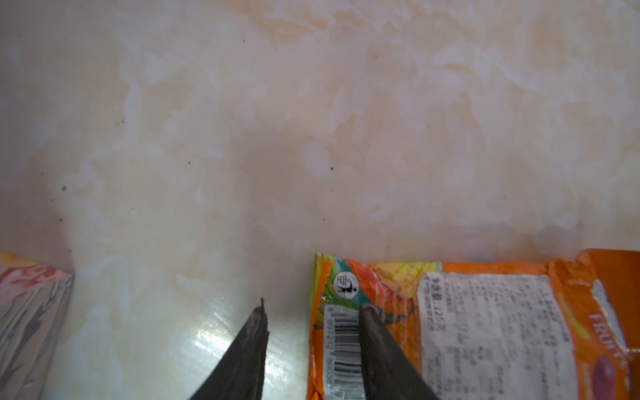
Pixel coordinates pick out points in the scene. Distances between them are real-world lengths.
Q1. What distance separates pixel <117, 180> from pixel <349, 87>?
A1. 10.8 centimetres

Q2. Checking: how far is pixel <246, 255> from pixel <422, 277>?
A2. 7.8 centimetres

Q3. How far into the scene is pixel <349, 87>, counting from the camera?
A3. 10.4 centimetres

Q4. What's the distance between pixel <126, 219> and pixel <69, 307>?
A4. 4.2 centimetres

